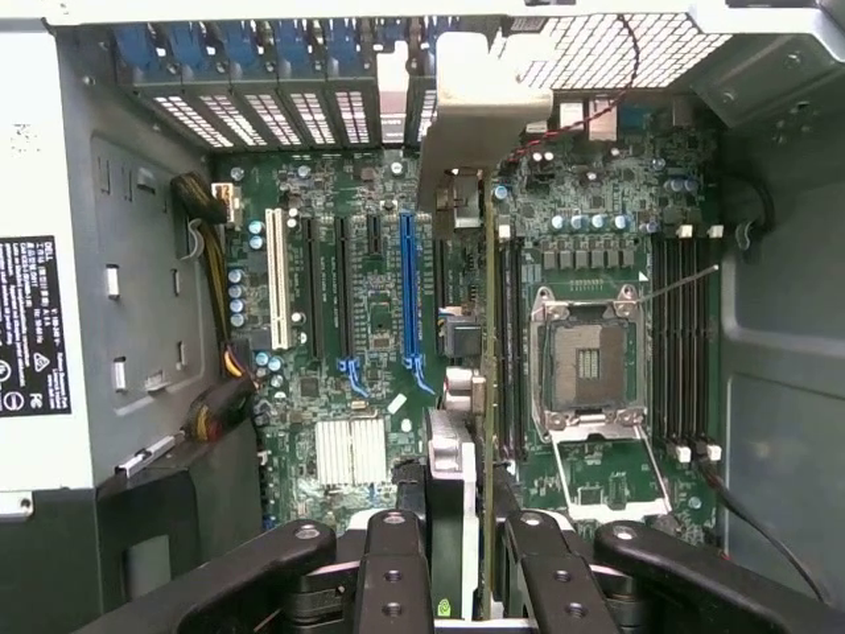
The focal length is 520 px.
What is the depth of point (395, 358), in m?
0.34
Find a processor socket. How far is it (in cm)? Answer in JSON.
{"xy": [585, 344], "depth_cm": 34.0}
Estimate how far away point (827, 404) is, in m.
0.26
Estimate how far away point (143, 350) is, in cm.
23.4
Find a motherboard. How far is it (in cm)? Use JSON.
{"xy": [359, 307], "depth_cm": 33.4}
